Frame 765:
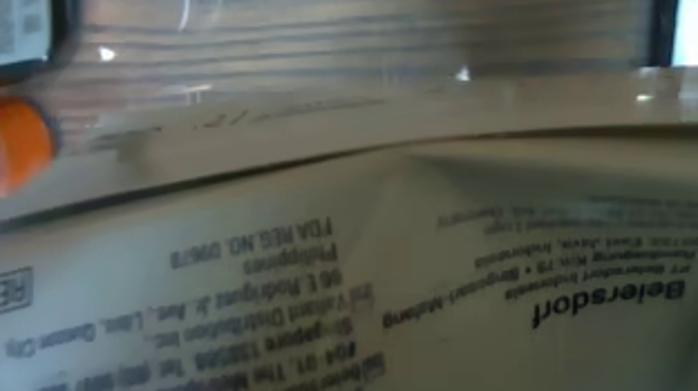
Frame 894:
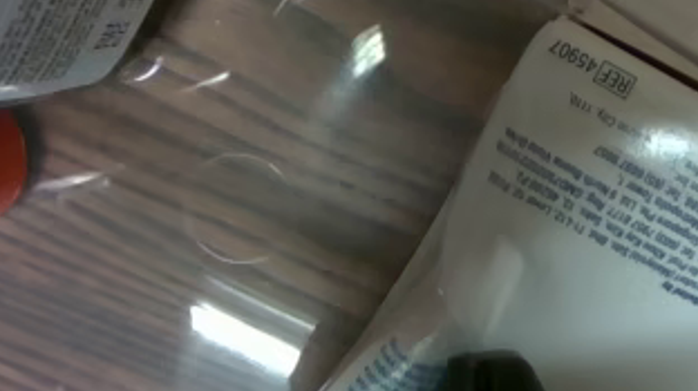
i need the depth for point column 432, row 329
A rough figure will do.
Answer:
In this image, the depth of point column 432, row 329 is roughly 12 cm.
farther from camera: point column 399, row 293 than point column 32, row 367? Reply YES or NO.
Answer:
NO
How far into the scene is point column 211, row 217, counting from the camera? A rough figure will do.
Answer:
Point column 211, row 217 sits 14 cm from the camera.
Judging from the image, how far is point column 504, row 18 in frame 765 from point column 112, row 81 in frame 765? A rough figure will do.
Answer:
The actual distance between point column 504, row 18 in frame 765 and point column 112, row 81 in frame 765 is close to 12 cm.
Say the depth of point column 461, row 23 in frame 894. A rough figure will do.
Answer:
The distance from the camera to point column 461, row 23 in frame 894 is 12 cm.
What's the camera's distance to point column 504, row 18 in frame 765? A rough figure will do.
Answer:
From the look of it, point column 504, row 18 in frame 765 is 19 cm from the camera.
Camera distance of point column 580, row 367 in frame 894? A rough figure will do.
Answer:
Point column 580, row 367 in frame 894 lies at roughly 12 cm from the camera.
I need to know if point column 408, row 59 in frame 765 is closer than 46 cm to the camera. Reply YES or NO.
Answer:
YES
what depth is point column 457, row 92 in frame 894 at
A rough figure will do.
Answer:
The camera is separated from point column 457, row 92 in frame 894 by 12 cm.
